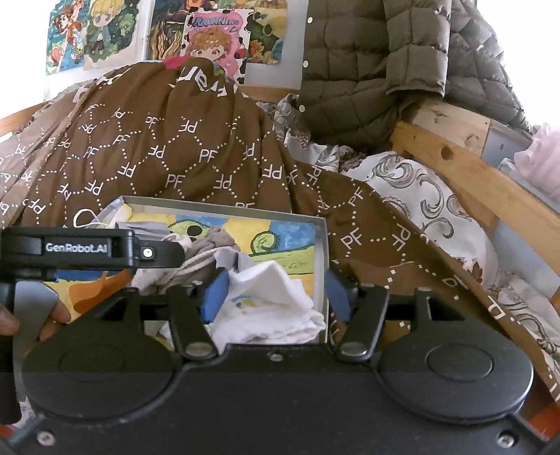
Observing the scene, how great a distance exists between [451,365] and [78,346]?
0.09 meters

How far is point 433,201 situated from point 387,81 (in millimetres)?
288

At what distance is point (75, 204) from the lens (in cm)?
34.5

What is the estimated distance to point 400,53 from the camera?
0.41m

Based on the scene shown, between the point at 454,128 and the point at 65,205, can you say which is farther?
the point at 454,128

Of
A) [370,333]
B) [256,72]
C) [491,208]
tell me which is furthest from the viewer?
[256,72]

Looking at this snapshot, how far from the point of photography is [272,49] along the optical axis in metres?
0.87

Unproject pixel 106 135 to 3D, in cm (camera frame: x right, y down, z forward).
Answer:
(-36.2, -16.6, 43.8)

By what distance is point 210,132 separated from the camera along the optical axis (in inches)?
19.33

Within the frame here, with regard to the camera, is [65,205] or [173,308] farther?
[65,205]

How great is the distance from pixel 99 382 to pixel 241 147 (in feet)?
1.58

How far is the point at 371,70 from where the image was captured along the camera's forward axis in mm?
545

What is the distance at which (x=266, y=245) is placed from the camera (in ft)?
1.22

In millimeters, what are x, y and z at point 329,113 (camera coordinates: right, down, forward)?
(124, -258, 615)

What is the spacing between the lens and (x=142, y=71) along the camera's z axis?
1.831 feet

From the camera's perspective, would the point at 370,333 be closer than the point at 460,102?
Yes

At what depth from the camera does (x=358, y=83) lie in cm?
57.4

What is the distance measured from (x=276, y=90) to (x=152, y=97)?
55.5cm

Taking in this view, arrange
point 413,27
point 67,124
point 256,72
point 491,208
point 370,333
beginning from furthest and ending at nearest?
1. point 256,72
2. point 67,124
3. point 413,27
4. point 491,208
5. point 370,333

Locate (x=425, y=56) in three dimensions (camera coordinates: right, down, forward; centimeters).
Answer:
(27.7, -30.3, 36.8)

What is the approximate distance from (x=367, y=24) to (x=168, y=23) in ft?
2.53

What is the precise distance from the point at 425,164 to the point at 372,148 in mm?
170

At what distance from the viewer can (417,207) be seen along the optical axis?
36.0 centimetres
